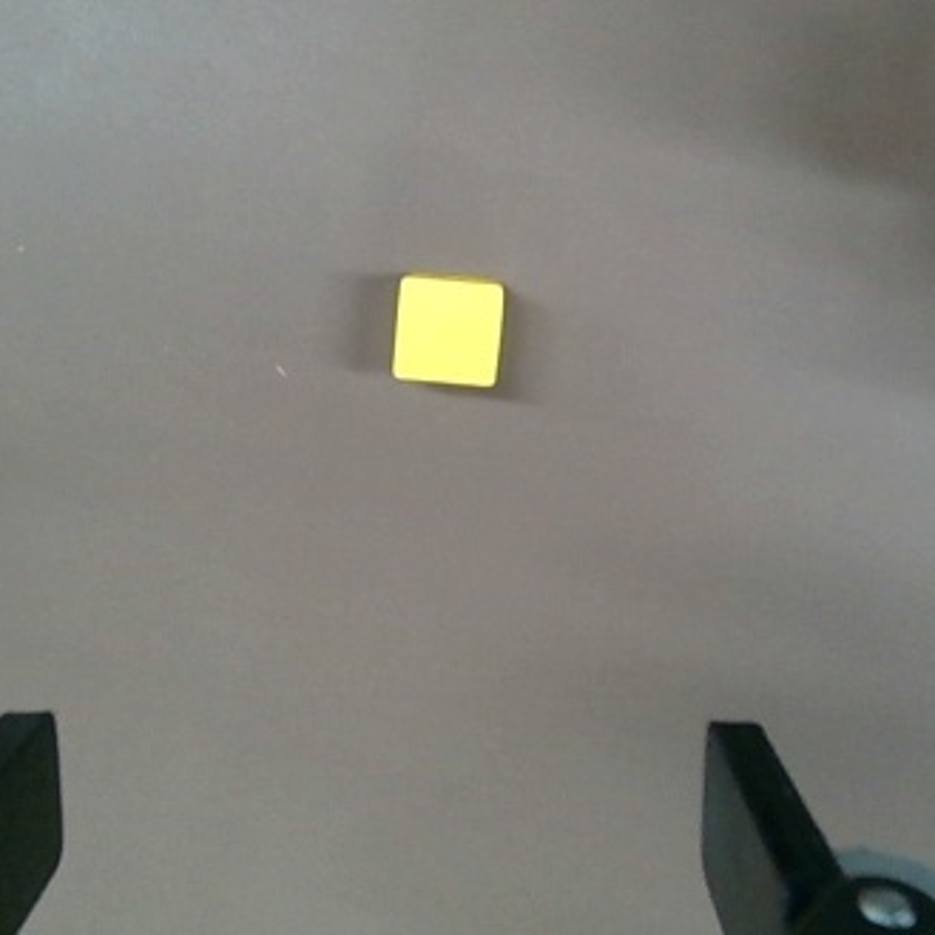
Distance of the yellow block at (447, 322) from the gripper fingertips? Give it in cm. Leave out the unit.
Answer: 36.4
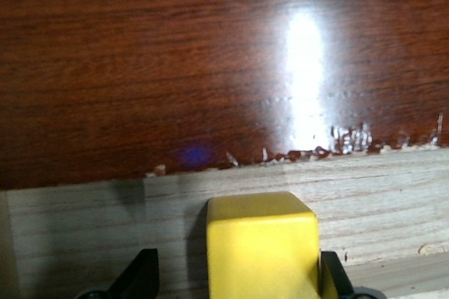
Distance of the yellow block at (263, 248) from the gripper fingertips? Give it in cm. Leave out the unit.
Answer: 3.1
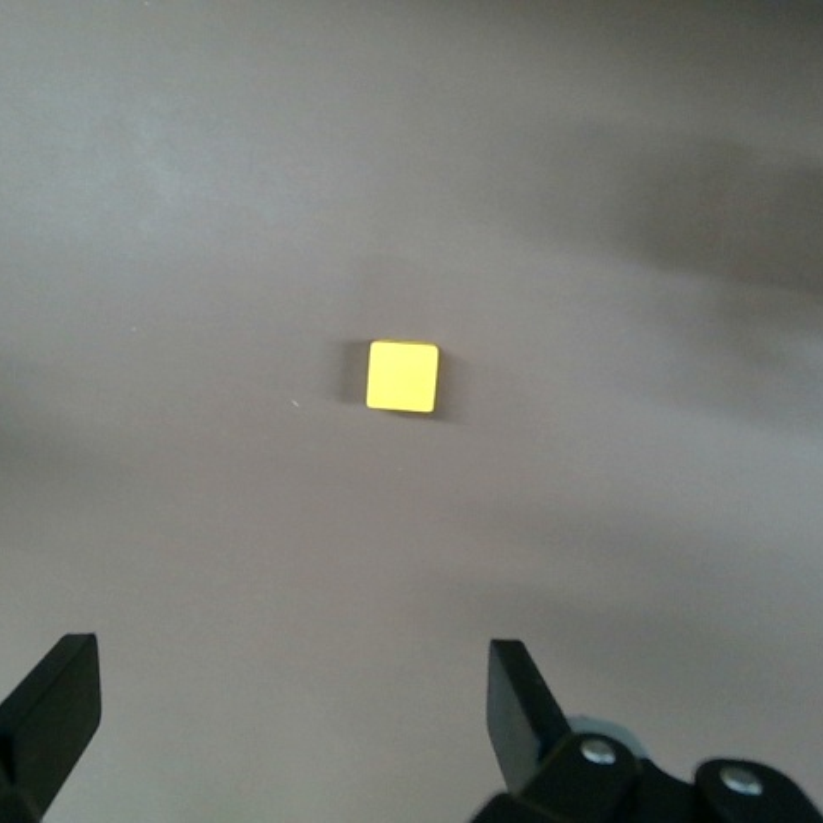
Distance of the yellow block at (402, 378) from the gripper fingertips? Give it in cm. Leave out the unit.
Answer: 33.5
